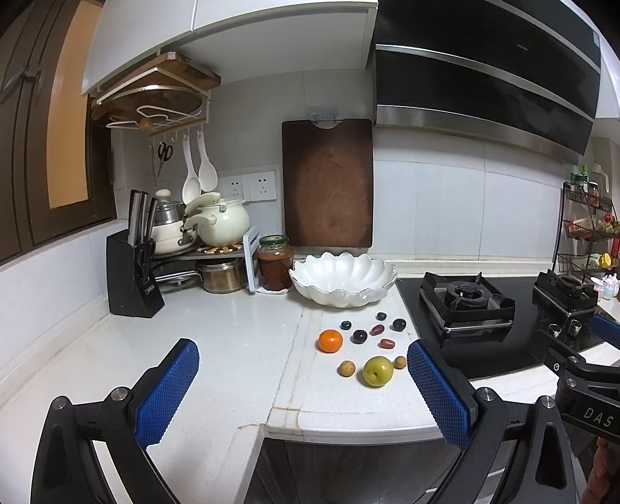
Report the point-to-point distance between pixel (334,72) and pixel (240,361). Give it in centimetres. 81.5 centimetres.
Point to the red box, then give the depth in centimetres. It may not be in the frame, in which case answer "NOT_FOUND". NOT_FOUND
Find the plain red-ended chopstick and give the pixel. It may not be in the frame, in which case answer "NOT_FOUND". NOT_FOUND
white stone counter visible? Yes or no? Yes.
